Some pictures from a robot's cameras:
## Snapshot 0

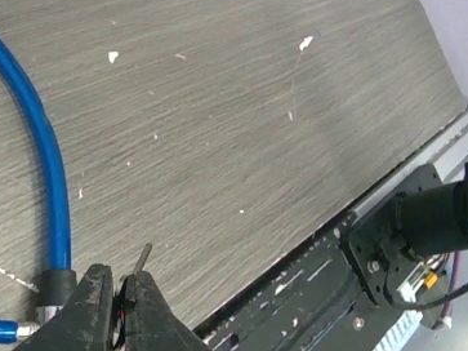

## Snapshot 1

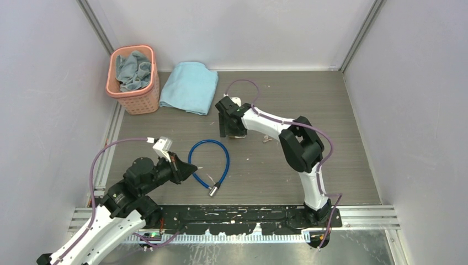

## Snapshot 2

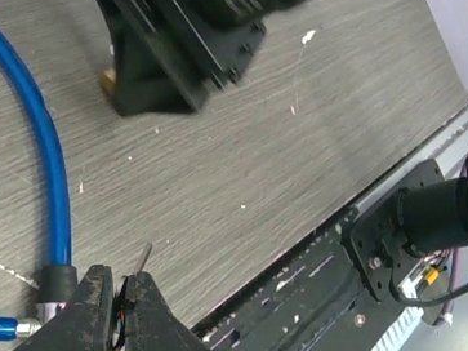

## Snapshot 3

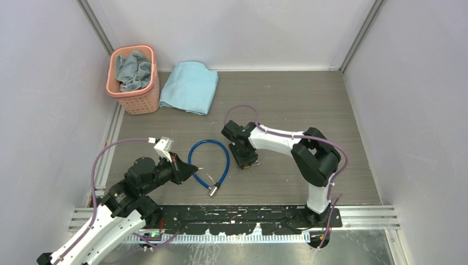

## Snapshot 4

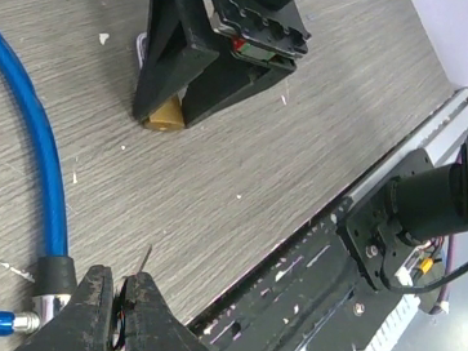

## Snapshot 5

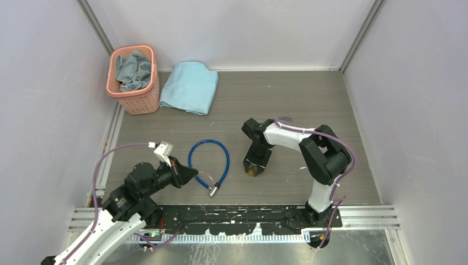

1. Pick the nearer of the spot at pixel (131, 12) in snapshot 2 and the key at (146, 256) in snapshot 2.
spot at pixel (131, 12) in snapshot 2
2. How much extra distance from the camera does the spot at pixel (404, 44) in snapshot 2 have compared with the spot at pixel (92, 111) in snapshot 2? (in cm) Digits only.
33.9
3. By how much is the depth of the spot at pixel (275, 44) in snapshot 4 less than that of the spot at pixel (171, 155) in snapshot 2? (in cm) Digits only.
5.7
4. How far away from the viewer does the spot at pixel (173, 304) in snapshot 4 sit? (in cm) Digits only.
34.7
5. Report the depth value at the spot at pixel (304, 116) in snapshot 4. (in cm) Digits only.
51.6
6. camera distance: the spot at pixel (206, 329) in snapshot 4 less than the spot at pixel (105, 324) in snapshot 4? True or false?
False
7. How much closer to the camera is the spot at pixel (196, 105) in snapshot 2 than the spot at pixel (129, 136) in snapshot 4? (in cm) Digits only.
5.8
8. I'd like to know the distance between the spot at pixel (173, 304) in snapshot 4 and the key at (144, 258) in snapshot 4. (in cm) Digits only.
3.5
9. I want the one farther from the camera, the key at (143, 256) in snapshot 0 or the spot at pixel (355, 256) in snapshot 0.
spot at pixel (355, 256) in snapshot 0
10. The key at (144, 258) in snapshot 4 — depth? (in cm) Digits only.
34.2
